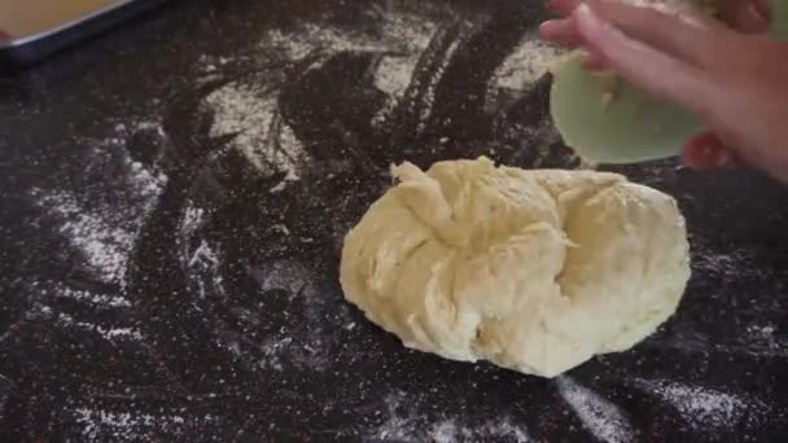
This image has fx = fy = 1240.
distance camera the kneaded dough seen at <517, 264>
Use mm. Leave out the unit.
766
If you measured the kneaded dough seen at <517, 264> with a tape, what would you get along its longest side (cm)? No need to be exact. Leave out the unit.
22
